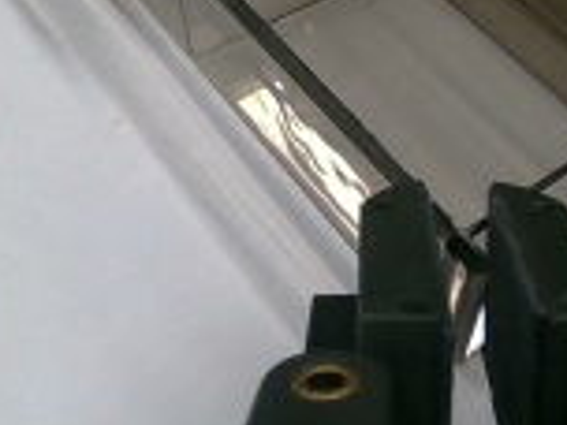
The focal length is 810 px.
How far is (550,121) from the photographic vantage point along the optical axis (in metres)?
0.155

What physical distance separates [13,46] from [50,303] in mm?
60

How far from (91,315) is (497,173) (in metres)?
0.075

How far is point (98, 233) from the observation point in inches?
5.71

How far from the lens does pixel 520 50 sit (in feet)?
0.538

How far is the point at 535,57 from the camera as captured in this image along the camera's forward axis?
0.533 ft

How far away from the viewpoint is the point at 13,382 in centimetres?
13.1

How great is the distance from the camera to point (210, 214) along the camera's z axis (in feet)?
0.480

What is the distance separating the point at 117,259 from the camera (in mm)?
142

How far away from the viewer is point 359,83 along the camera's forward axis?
16.2 cm

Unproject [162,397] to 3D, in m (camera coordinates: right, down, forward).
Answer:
(-0.018, 0.028, 0.128)

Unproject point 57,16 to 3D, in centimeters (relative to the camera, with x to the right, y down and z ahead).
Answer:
(-4.6, -4.1, 17.4)

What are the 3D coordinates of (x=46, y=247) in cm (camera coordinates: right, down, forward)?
(-3.9, 0.6, 14.4)

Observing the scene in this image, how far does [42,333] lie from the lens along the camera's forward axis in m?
0.135

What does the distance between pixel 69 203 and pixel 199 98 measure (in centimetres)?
3.2

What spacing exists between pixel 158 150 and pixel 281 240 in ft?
0.099

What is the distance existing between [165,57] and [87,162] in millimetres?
28
